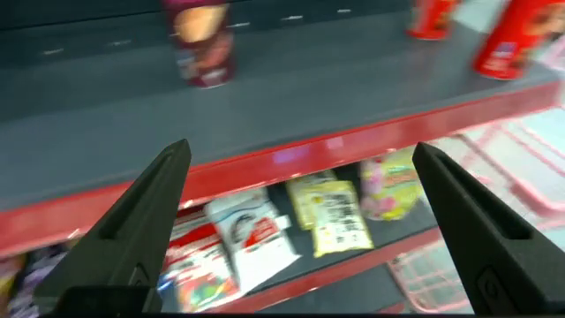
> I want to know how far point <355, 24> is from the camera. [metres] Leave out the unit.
0.543
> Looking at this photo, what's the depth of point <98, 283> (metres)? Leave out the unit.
0.065
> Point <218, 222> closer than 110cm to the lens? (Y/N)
Y
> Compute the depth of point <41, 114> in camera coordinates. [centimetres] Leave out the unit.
35.4
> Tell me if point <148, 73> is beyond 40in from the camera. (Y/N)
N
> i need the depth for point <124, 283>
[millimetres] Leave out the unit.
72
